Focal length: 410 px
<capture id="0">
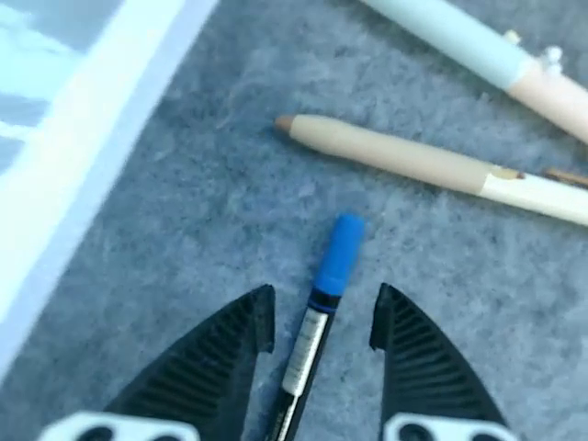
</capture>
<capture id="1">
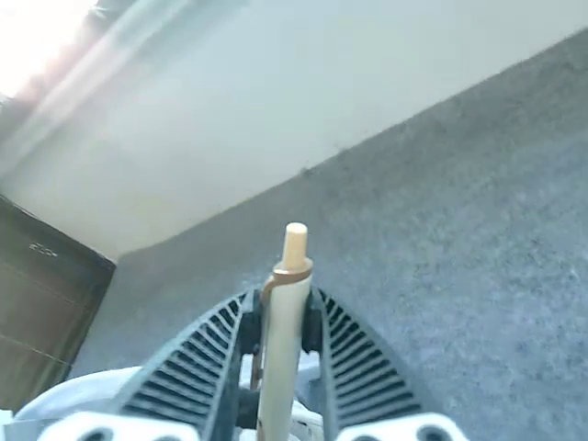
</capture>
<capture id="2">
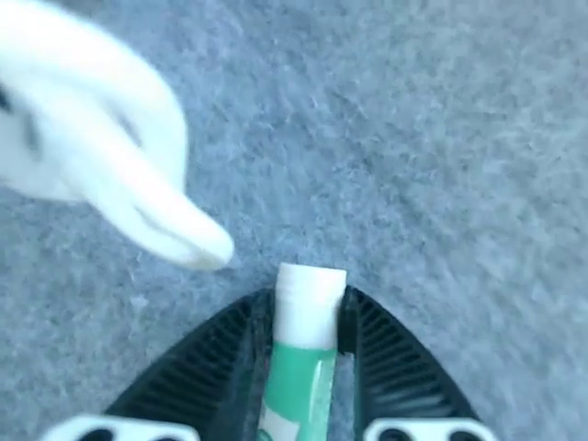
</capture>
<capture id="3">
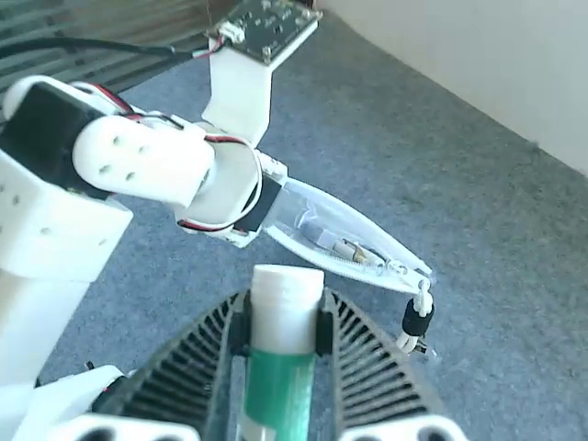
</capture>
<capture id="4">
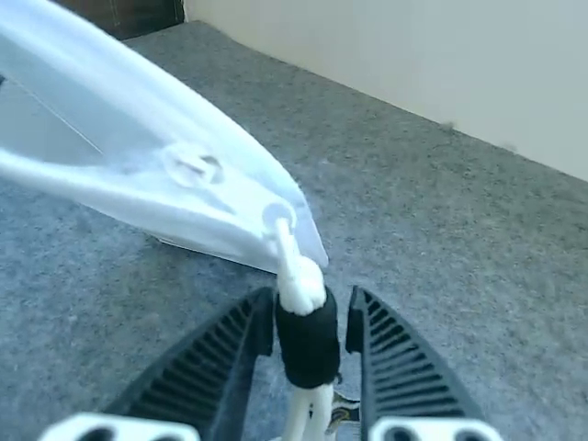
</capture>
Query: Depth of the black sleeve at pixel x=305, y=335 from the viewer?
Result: About 4.6 inches.
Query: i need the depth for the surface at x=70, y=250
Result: About 11.4 inches.
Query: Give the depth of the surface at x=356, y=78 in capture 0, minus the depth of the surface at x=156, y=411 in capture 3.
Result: 2.3 inches.
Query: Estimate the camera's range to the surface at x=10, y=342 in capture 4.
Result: About 9.3 inches.
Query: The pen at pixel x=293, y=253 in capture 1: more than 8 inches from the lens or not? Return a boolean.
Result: False
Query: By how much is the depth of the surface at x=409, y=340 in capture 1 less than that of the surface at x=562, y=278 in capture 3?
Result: 3.8 inches.
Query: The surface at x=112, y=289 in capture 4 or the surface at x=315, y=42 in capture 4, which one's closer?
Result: The surface at x=112, y=289 in capture 4.
